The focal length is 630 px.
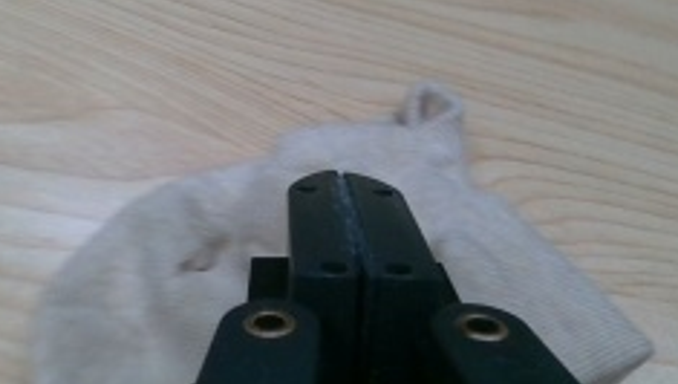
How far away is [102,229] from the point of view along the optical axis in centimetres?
13.9

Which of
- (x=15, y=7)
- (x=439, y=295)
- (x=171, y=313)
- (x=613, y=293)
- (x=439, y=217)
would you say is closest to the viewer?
(x=439, y=295)

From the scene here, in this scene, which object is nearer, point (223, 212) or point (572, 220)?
point (223, 212)

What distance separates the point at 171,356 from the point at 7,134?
0.280ft

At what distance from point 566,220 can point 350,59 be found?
0.246ft

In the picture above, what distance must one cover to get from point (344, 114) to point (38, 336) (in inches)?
3.75

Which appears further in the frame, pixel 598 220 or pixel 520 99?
pixel 520 99

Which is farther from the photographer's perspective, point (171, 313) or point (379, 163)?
point (379, 163)

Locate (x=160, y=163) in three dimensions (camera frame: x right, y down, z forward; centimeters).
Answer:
(-4.5, -0.7, 15.5)

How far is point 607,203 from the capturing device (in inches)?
6.62

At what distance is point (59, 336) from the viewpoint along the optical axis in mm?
114

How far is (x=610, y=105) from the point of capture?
0.622ft

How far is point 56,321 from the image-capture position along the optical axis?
121 millimetres

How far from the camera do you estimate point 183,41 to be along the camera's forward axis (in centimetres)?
18.2

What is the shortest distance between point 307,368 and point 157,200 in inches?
3.25

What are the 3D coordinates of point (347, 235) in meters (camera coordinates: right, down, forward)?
(0.001, 0.006, 0.087)

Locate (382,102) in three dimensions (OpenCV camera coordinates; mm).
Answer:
(12, -25, 178)

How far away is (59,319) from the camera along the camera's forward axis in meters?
0.12

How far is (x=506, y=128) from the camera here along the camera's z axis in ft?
0.59

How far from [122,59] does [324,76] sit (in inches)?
2.27

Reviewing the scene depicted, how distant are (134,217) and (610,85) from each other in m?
0.14

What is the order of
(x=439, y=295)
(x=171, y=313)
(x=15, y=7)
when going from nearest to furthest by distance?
(x=439, y=295)
(x=171, y=313)
(x=15, y=7)

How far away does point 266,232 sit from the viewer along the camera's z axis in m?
0.13
